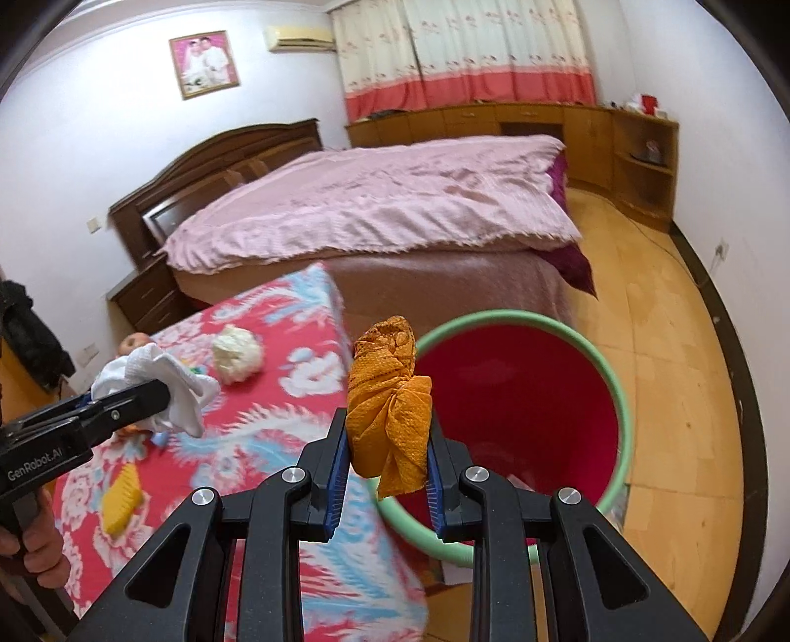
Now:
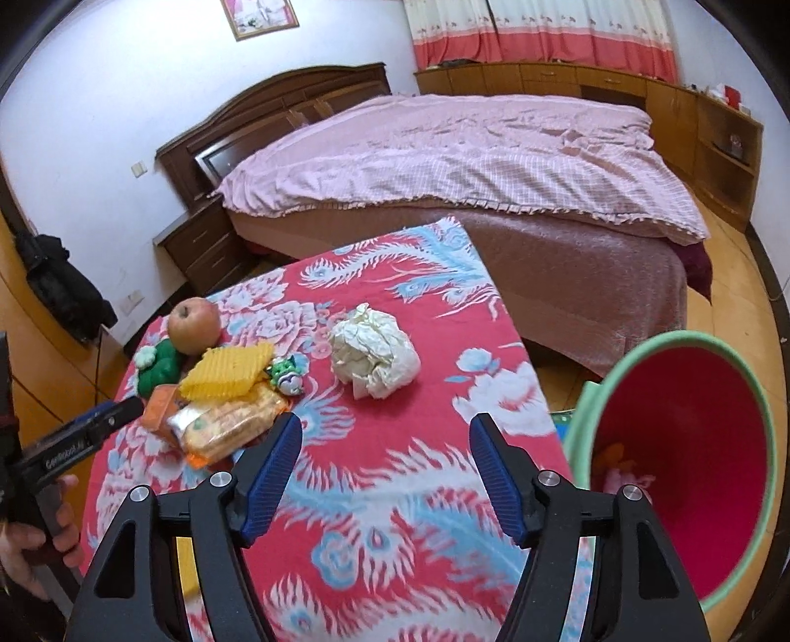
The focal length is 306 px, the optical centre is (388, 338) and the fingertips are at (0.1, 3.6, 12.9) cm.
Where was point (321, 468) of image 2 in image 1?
[204, 428]
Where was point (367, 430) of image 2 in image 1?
[230, 402]
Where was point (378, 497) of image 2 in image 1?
[231, 439]
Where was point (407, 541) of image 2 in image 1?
[241, 463]
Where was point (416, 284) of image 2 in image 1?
[278, 313]
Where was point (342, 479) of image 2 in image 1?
[214, 432]
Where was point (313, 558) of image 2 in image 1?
[192, 482]
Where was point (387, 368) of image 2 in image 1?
[238, 360]
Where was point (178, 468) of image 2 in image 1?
[122, 448]
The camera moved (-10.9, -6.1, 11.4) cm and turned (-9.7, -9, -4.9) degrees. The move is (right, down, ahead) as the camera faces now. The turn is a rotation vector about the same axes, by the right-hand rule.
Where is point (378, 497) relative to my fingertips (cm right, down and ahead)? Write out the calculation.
Same point in image 1: (231, 439)
Lens distortion: large, but it has little effect on this depth
Without the rotation = (231, 439) rotated by (9.7, 9, 4.9) degrees = (287, 369)
Disparity in y = 369 - 497 = -128 px
Pixels from centre = 369 - 338 = 31 px
Depth = (focal length × move down - pixels from centre × move ahead) / disparity = (306 × (-6.1) - 31 × 11.4) / (-128) = (-1866.6 - 353.4) / (-128) = -2220 / (-128) = 17.3 cm
Right of the camera ≈ -0.6 cm
Down from the camera ≈ 9.9 cm
From the fingertips = (right, down, depth) - fingertips = (-0.6, 9.9, 17.3) - (0.1, 3.6, 12.9) = (-0.7, 6.3, 4.4) cm
Between the fingers? no
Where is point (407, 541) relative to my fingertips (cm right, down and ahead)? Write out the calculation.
Same point in image 1: (241, 463)
Lens distortion: too large to triangulate
Estimated depth ≈ 15.2 cm
Right of the camera ≈ 1.1 cm
Down from the camera ≈ 12.0 cm
From the fingertips = (right, down, depth) - fingertips = (1.1, 12.0, 15.2) - (0.1, 3.6, 12.9) = (1.0, 8.4, 2.3) cm
Between the fingers? no
